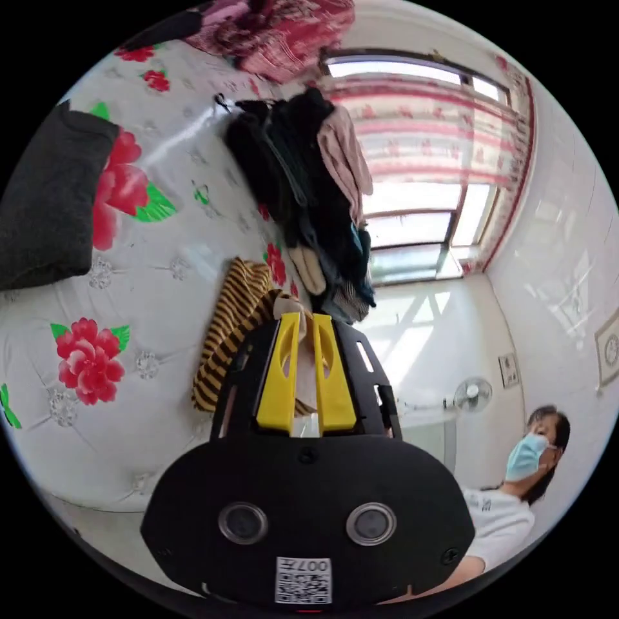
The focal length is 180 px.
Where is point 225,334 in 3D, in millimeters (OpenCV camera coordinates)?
(-157, 36, 309)

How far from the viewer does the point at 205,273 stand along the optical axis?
0.30m

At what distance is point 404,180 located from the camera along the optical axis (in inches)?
61.32

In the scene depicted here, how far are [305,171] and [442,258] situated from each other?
3.33 m

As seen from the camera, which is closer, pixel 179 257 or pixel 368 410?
pixel 368 410

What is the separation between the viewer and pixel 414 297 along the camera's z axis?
2.86 m

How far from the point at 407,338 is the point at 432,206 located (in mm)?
2070

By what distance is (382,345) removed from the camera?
2.71 meters

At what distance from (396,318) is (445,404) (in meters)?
1.58

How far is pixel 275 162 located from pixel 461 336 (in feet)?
10.71

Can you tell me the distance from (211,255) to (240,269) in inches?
2.76

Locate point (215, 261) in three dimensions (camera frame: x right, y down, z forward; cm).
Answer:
(-19.4, -10.7, 32.7)

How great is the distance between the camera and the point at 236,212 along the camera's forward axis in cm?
41.2

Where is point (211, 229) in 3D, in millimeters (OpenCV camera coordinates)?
(-206, -176, 319)

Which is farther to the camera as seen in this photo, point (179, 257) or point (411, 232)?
point (411, 232)

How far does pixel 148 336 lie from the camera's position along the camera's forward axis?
180mm

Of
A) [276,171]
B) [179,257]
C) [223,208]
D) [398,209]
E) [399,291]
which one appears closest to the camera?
[179,257]

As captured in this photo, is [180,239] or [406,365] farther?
[406,365]

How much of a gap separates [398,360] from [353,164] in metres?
2.69

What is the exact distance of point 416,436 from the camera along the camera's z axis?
78.28 inches

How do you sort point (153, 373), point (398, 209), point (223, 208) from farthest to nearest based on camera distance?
point (398, 209)
point (223, 208)
point (153, 373)

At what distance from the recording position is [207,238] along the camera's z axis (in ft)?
1.01

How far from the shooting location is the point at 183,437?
0.624 feet
